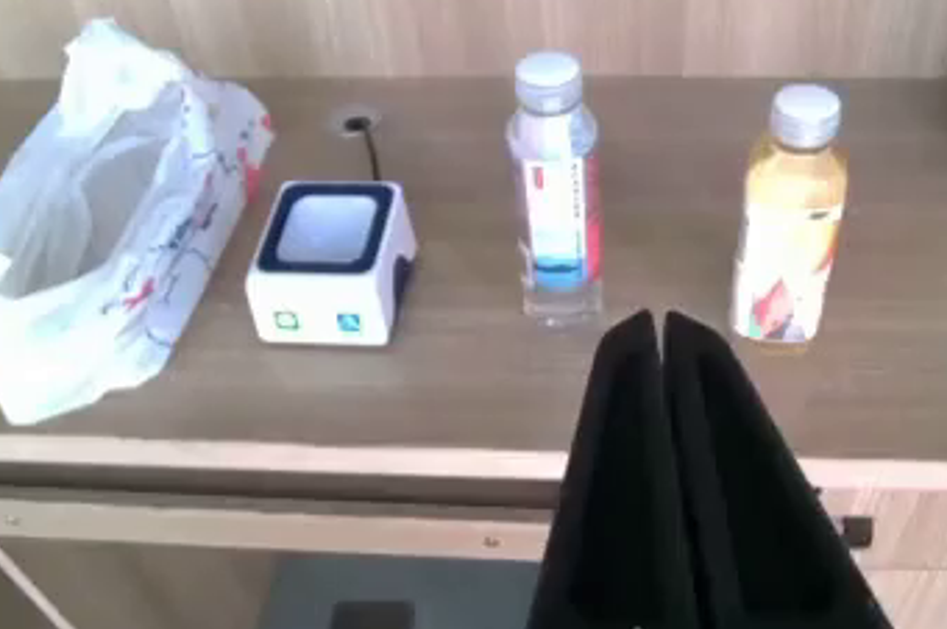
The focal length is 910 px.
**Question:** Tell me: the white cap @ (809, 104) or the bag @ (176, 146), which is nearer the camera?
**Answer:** the white cap

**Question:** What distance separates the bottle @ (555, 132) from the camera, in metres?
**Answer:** 0.536 metres

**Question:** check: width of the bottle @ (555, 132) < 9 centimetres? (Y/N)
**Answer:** Y

